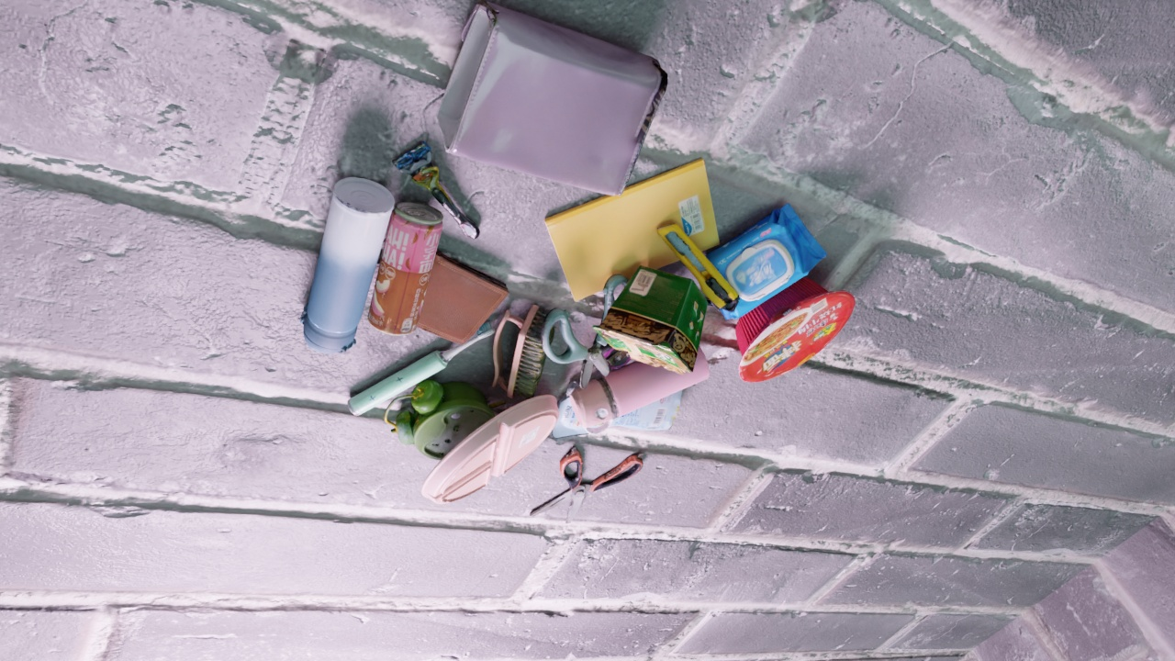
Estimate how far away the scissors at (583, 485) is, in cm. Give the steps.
Edges: (528, 515), (645, 454)
True size across the view ≈ 22.1 cm
Size in the image = √((645 − 528)² + (515 − 454)²) = 132 px
Focal length ≈ 840 px
Depth = focal length × true size ÷ size in the image = 840 × 22.1 ÷ 132 = 140.6 cm
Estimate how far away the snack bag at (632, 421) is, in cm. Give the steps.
Edges: (558, 417), (677, 412)
True size across the view ≈ 18.1 cm
Size in the image = √((677 − 558)² + (417 − 412)²) = 119 px
Depth = focal length × true size ÷ size in the image = 840 × 18.1 ÷ 119 = 127.8 cm
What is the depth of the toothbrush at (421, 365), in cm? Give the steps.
Edges: (349, 411), (492, 330)
True size across the view ≈ 21.7 cm
Size in the image = √((492 − 349)² + (411 − 330)²) = 164 px
Depth = focal length × true size ÷ size in the image = 840 × 21.7 ÷ 164 = 111.1 cm
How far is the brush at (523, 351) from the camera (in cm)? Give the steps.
Edges: (532, 304), (526, 398)
True size across the view ≈ 12.6 cm
Size in the image = √((532 − 526)² + (398 − 304)²) = 94 px
Depth = focal length × true size ÷ size in the image = 840 × 12.6 ÷ 94 = 112.6 cm
